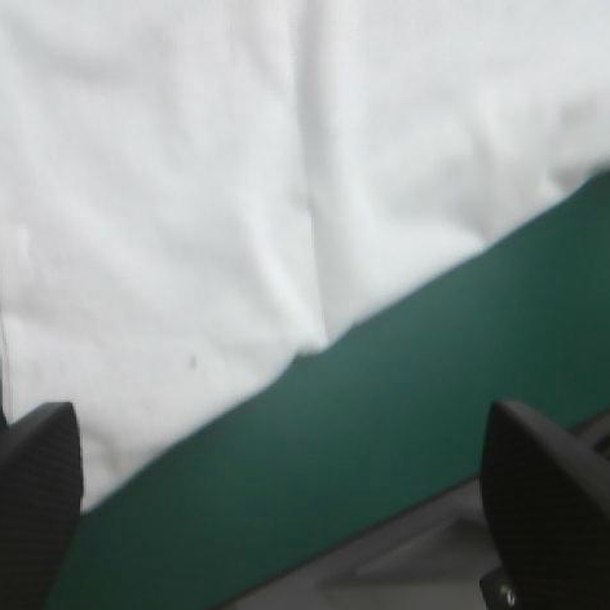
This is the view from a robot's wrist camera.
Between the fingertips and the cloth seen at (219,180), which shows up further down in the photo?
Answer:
the fingertips
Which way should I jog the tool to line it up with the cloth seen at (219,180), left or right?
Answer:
left
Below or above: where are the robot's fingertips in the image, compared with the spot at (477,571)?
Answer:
above
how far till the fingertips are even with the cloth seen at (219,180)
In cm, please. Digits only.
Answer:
16.1
